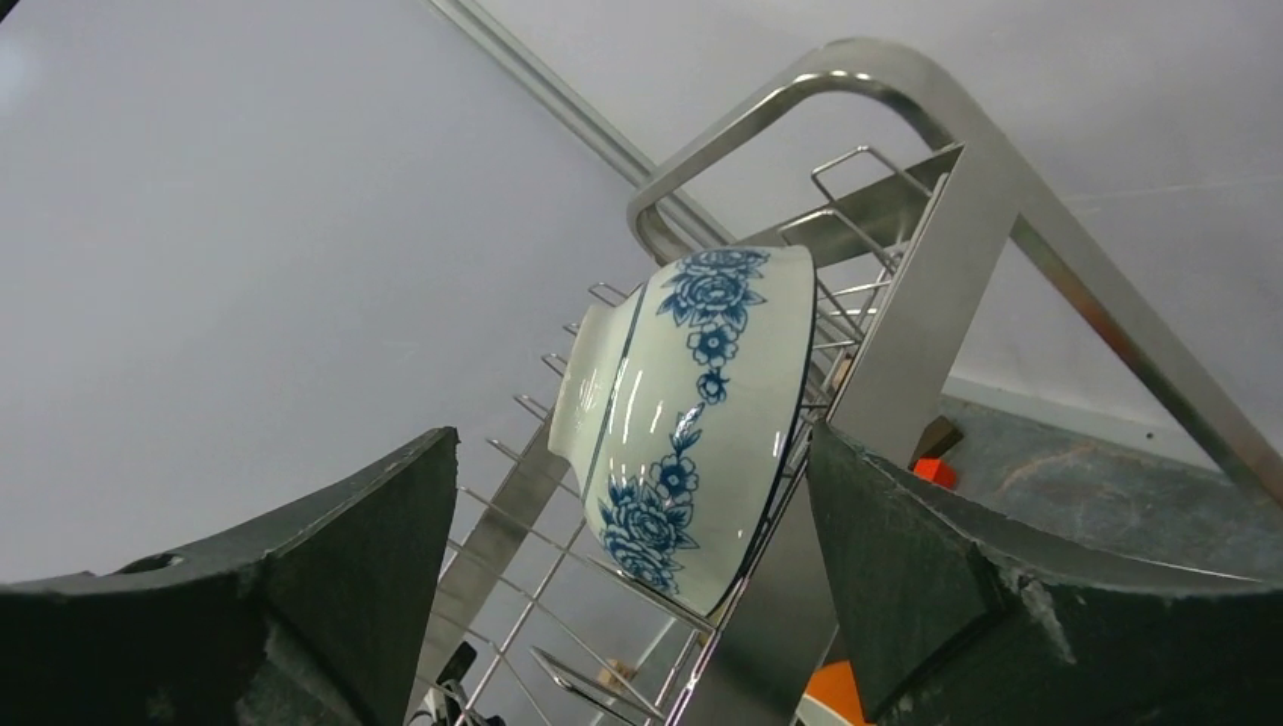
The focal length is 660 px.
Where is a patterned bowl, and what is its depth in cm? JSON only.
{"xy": [680, 400], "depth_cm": 15.1}
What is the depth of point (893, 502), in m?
0.098
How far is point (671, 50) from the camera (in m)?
0.515
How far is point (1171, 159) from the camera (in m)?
0.294
